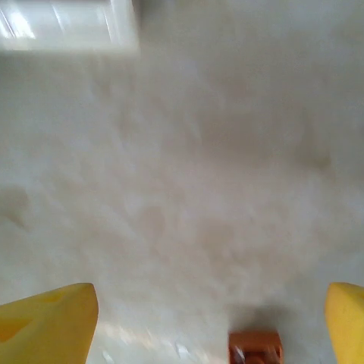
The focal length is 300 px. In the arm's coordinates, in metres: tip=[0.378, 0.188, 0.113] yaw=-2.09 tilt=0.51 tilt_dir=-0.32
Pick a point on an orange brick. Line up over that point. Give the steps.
Orange brick: pixel (255, 349)
Going straight down, the gripper lands at: (226, 246)
Gap right in the picture ≈ 0.017 m
Gap up in the picture ≈ -0.056 m
Picture right, in the arm's axes = (cos(yaw), sin(yaw)) = (cos(-2.09), sin(-2.09)) = (-0.496, -0.868)
Picture up, in the arm's axes = (-sin(yaw), cos(yaw)) = (0.868, -0.496)
Move = gap right * picture right + gap up * picture up = 0.017 * (-0.496, -0.868) + (-0.056) * (0.868, -0.496) = (-0.057, 0.013) m
New position = tip + move = (0.378, 0.188) + (-0.057, 0.013) = (0.321, 0.201) m
Length of the move = sqrt((-0.057)^2 + 0.013^2) = 0.058 m
Already lined up (within 0.02 m)? 0.058 >= 0.02, so no
